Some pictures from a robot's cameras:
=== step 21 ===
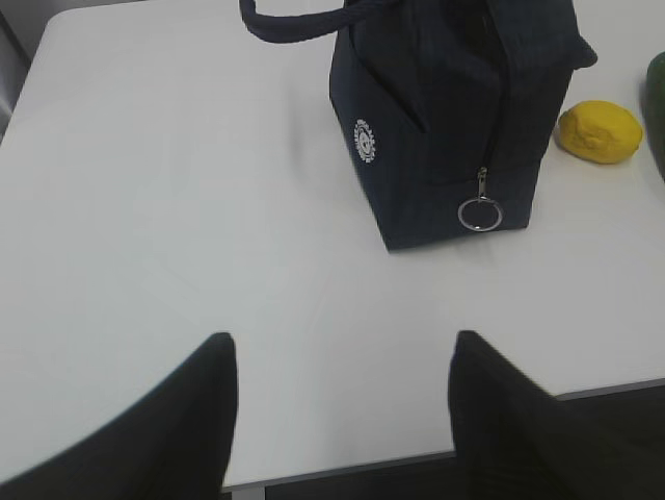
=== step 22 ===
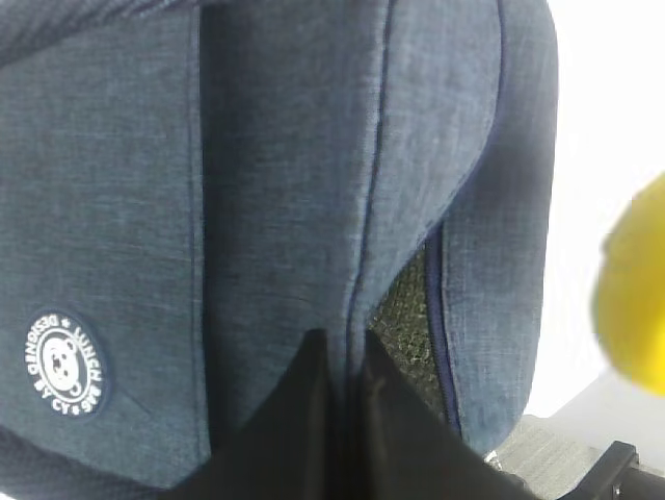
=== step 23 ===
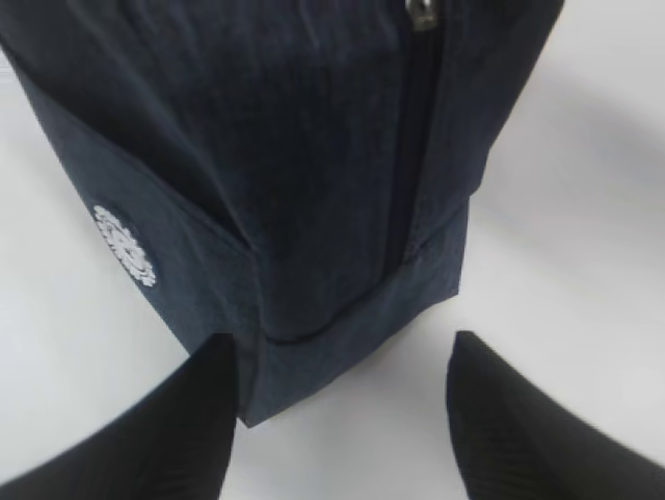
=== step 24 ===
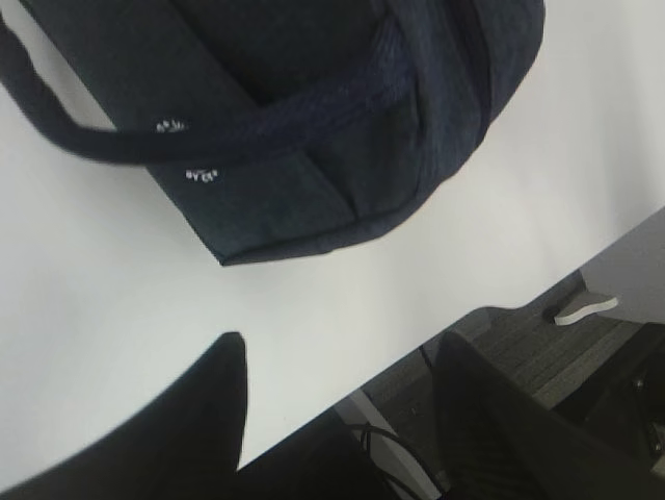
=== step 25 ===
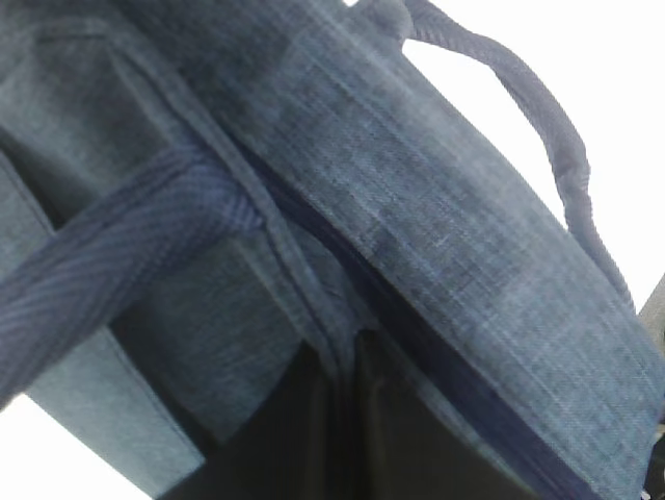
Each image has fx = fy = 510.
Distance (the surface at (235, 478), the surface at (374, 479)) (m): 0.018
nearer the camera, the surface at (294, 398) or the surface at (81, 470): surface at (294, 398)
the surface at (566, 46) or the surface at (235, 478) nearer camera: surface at (235, 478)
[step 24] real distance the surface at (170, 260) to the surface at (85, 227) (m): 0.044
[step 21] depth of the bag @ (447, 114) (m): 0.315
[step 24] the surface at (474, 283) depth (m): 0.396
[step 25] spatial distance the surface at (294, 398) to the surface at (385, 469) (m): 0.025
